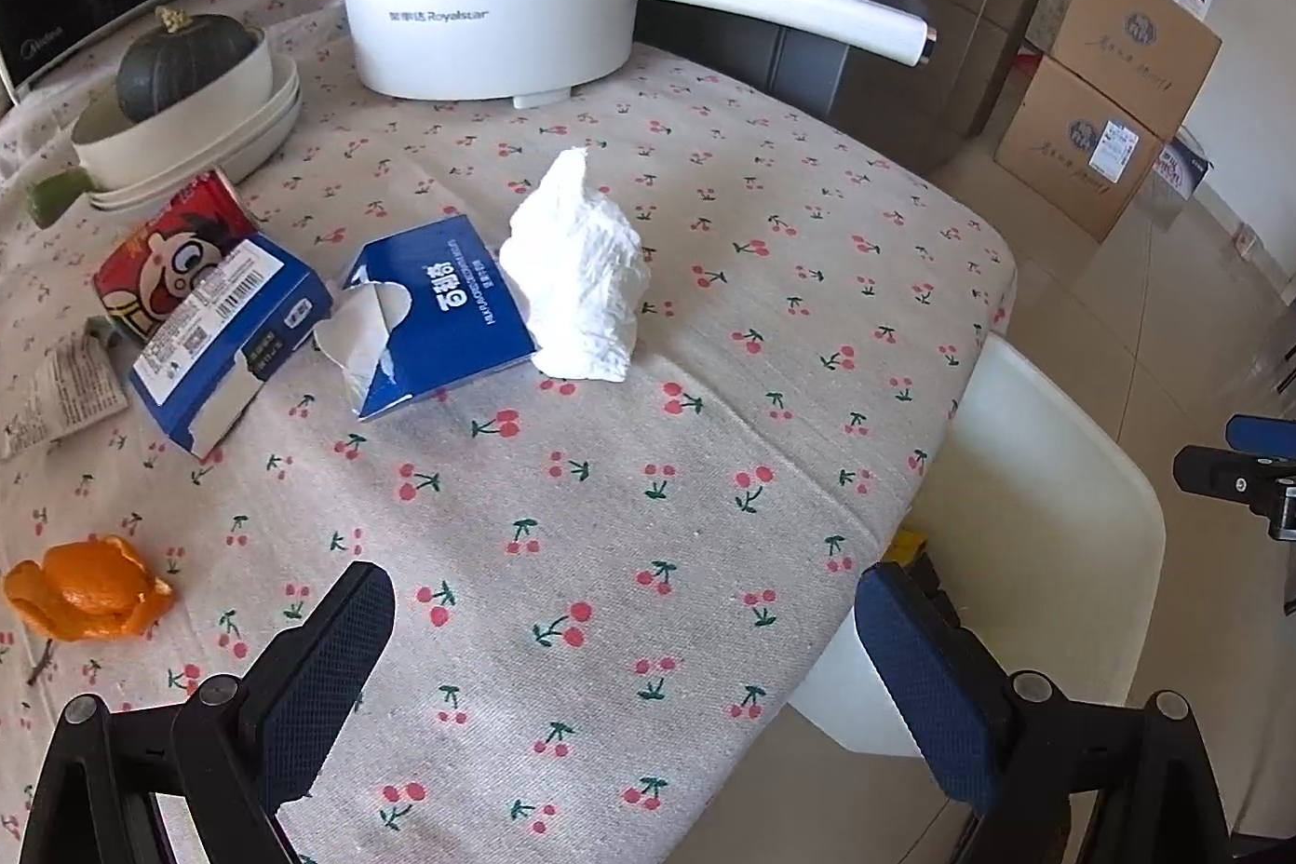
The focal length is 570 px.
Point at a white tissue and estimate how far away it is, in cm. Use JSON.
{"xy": [575, 266], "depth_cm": 18.0}
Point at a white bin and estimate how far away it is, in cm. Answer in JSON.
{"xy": [1041, 523], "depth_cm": 35.3}
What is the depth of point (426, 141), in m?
0.31
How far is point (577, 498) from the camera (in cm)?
18.3
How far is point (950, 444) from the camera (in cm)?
39.1
